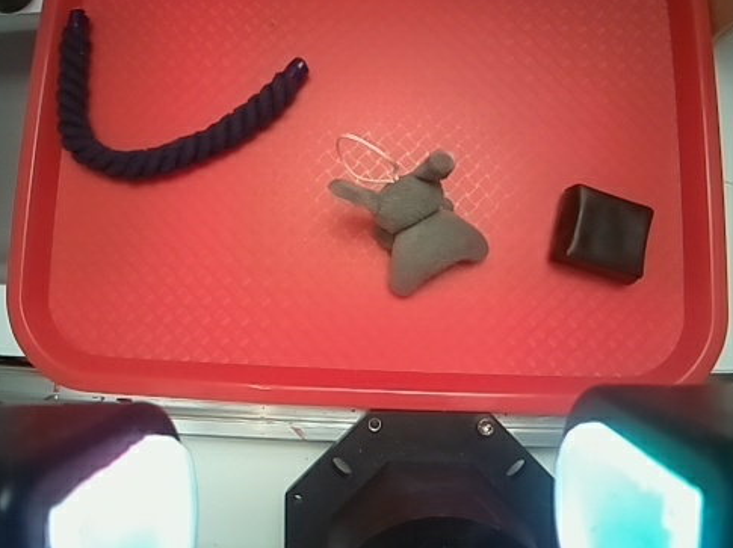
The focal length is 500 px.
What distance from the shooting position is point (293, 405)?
0.291 metres

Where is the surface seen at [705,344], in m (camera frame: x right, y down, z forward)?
(0.198, 0.042, 0.285)

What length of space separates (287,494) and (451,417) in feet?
0.327

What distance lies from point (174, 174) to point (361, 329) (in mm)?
148

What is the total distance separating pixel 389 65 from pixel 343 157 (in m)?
0.065

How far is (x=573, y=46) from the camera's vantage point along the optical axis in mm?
304

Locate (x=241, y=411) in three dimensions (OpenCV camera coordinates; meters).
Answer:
(-0.073, 0.080, 0.291)

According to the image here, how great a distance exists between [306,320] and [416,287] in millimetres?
68

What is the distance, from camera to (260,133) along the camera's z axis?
0.299 metres

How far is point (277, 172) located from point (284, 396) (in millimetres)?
131

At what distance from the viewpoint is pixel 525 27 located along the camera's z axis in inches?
11.99

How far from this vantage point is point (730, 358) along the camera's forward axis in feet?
0.999

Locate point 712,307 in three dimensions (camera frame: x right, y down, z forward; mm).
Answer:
(204, 20, 286)

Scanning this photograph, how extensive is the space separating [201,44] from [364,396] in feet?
0.781

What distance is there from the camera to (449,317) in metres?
0.295

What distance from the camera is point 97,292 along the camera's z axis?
0.296 metres

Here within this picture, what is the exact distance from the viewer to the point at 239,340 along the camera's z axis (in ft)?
0.966

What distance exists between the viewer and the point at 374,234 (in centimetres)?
29.6
